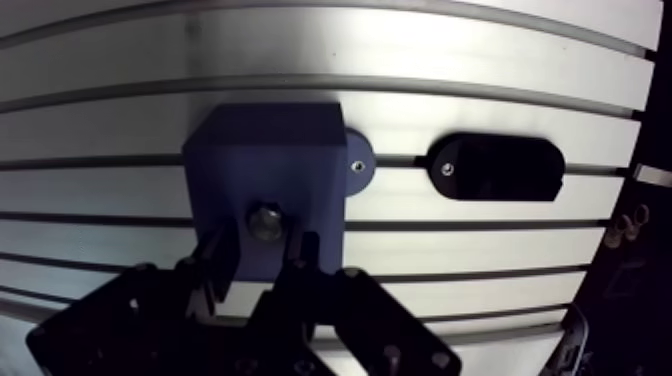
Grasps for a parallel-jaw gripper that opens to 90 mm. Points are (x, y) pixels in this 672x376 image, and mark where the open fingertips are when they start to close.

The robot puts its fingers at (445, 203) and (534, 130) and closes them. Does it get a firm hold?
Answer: No

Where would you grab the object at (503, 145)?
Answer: [[505, 120], [512, 205]]

